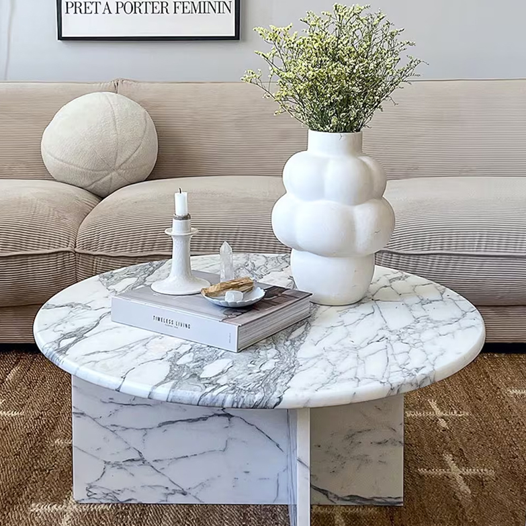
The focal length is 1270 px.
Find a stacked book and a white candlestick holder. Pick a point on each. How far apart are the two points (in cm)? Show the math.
Stacked book: pixel (212, 316), depth: about 213.3 cm
White candlestick holder: pixel (181, 262), depth: about 228.6 cm
Difference across the image: about 11.1 cm
Depth difference = 228.6 - 213.3 = 15.3 cm
Total distance = sqrt(difference across the image^2 + depth difference^2) = sqrt(11.1^2 + 15.3^2) = 18.9 cm
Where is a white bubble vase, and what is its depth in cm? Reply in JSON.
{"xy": [334, 217], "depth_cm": 224.8}
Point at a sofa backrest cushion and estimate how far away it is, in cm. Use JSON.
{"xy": [393, 135], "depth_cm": 356.3}
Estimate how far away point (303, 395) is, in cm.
197.3
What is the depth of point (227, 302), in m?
2.16
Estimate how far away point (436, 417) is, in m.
2.74
